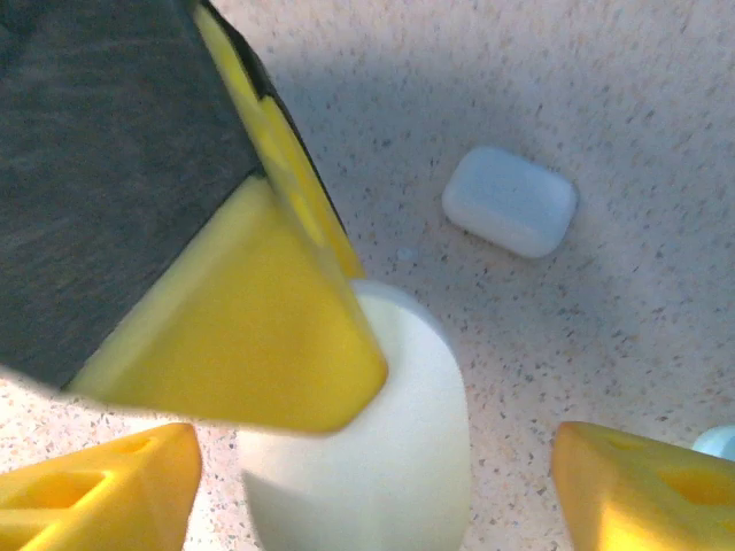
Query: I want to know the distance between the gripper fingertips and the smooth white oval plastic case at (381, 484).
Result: 0.8 inches
